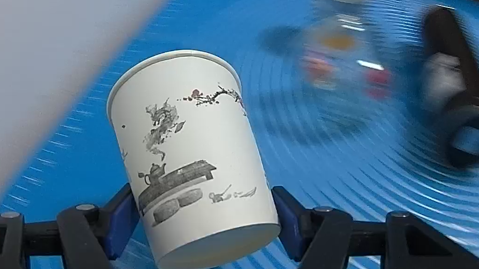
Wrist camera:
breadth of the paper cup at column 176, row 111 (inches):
2.0
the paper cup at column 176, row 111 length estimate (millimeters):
86
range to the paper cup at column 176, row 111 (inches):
5.0
